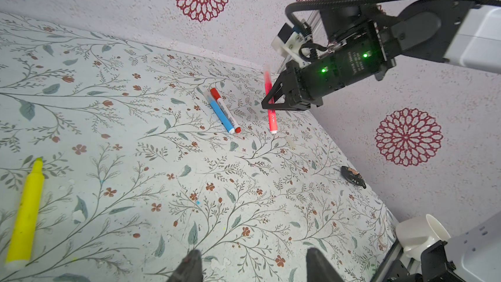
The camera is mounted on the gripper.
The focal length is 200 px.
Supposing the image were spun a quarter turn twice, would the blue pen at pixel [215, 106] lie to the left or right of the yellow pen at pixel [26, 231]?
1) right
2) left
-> 2)
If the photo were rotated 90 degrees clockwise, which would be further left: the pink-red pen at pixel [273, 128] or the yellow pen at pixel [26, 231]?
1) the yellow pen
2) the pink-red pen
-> 1)
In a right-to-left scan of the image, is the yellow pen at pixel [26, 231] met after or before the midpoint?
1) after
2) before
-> 1)
